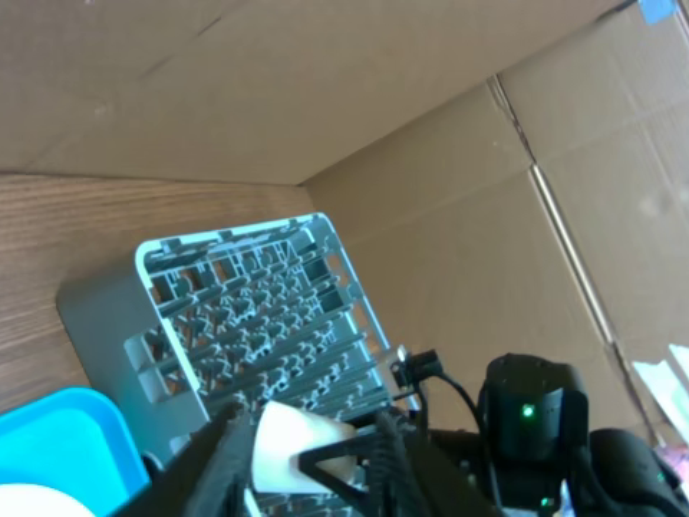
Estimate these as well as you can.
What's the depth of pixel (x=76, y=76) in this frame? approx. 0.334 metres
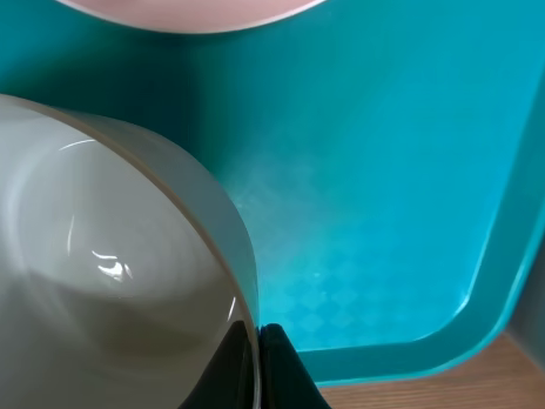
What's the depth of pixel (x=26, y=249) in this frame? approx. 0.135 metres
